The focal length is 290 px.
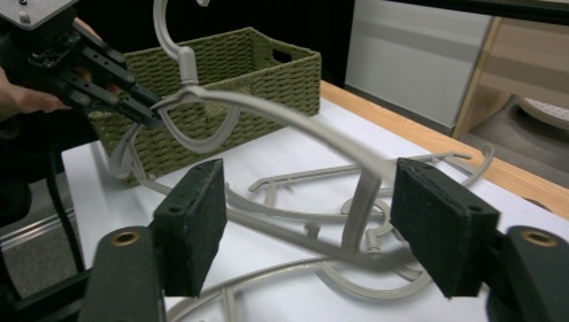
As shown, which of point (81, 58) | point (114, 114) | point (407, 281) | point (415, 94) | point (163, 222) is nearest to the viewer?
point (163, 222)

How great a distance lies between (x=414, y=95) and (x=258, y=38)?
1.187 m

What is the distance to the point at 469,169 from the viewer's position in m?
0.428

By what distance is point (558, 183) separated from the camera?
4.019ft

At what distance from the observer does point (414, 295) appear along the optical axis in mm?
290

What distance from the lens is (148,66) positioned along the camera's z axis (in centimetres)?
60.0

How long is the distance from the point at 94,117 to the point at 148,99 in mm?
137

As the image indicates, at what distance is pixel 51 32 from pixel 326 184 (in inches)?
13.56

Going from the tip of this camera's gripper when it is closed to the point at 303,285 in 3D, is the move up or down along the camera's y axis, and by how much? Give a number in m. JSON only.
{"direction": "down", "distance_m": 0.124}

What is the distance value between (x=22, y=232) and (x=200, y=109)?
1.334 m

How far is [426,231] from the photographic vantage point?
8.4 centimetres

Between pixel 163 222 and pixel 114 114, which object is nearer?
pixel 163 222

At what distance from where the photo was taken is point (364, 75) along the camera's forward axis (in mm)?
1775

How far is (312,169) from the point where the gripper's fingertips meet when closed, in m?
0.343

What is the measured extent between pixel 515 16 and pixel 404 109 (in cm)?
83.1

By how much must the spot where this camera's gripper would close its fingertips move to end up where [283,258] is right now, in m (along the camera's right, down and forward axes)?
(-0.009, 0.105, 0.219)

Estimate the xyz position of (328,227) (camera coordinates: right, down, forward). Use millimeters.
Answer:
(55, 83, 363)

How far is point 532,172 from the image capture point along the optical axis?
50.72 inches

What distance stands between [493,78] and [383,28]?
59.1 cm

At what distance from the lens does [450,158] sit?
0.447 meters

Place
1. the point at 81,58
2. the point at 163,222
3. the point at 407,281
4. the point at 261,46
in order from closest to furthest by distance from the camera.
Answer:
the point at 163,222
the point at 81,58
the point at 407,281
the point at 261,46

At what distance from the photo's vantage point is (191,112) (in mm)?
434

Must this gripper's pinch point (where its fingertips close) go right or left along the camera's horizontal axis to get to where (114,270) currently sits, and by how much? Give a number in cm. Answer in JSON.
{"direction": "left", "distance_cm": 4.2}

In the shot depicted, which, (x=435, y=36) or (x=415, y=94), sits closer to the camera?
(x=435, y=36)

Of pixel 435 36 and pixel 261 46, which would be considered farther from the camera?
pixel 435 36

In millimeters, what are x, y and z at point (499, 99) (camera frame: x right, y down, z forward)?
(1205, -340, 1615)

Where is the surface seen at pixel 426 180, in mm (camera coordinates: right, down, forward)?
(42, 6, 86)
